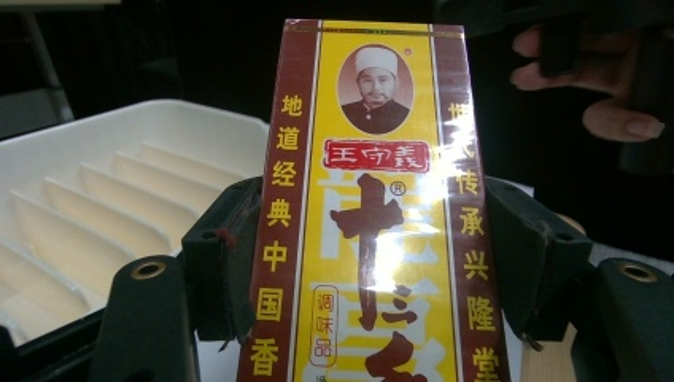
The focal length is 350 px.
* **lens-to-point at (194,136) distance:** 0.320 m
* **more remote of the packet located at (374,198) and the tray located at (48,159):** the tray
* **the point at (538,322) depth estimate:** 0.068 m
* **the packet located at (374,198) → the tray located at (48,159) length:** 0.281 m
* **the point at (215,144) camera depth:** 0.310 m
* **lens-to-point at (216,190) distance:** 0.248 m
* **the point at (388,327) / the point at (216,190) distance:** 0.205 m
